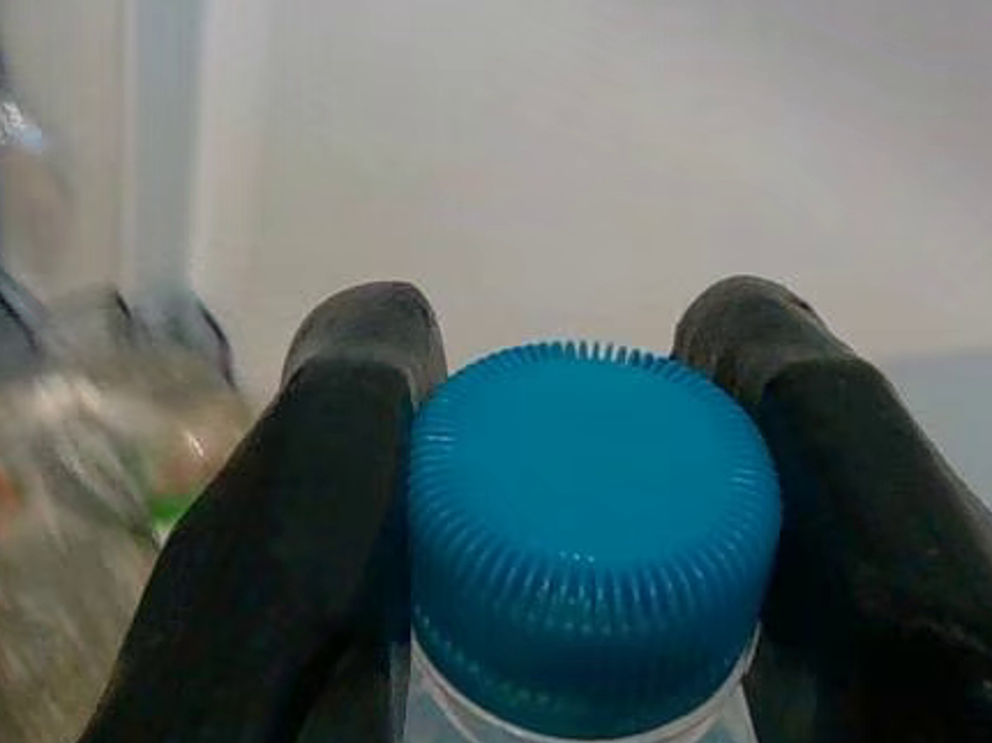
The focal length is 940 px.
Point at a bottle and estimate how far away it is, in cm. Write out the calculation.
Pixel: (594, 501)
Opposite edges: (413, 583), (763, 589)
Span in the image = sqrt((763 - 413)^2 + (589 - 583)^2) = 350 px
Actual span: about 2.5 cm
Depth = focal length * actual span / span in the image = 940 * 2.5 / 350 = 6.7 cm
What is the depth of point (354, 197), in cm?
30.1
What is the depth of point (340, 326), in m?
0.08
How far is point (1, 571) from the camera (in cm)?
27.4
